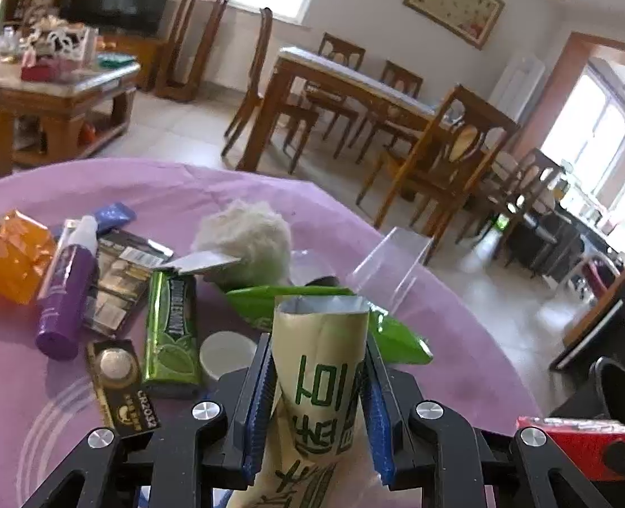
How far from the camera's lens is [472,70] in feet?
9.779

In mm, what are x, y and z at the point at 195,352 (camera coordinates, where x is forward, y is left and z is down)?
(173, 63, 52)

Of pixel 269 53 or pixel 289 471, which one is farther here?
pixel 269 53

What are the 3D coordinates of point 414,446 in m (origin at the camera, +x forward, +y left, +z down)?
(0.065, -0.022, 0.042)

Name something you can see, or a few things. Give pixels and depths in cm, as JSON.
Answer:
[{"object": "beige paper packet", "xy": [310, 393], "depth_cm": 8.5}, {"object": "gum pack", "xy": [172, 332], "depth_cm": 17.4}]

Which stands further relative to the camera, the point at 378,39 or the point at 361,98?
the point at 378,39

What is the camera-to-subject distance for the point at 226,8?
103.07 inches

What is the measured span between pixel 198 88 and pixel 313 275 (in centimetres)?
312.4

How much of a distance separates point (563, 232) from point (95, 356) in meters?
3.328

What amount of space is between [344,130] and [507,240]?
1807 mm

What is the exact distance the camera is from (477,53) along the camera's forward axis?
9.418 feet

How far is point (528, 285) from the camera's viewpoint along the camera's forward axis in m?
2.557

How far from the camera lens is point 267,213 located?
22.4 centimetres

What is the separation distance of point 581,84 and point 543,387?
3.508 m

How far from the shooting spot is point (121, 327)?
6.99 inches

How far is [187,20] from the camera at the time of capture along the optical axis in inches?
95.84

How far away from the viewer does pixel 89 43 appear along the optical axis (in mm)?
1336

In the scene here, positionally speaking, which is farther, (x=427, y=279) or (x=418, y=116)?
(x=418, y=116)
